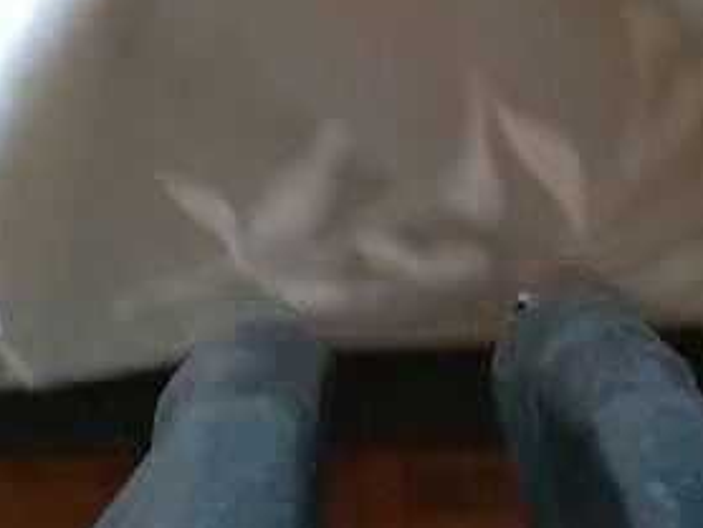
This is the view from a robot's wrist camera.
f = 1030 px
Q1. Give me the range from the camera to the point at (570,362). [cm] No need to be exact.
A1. 8 cm

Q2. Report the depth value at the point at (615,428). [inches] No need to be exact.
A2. 3 in

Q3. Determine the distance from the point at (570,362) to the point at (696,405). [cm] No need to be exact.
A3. 1 cm

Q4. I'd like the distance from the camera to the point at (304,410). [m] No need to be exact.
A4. 0.07 m

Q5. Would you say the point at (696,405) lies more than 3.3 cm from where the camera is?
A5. yes

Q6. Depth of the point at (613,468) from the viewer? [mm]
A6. 67 mm

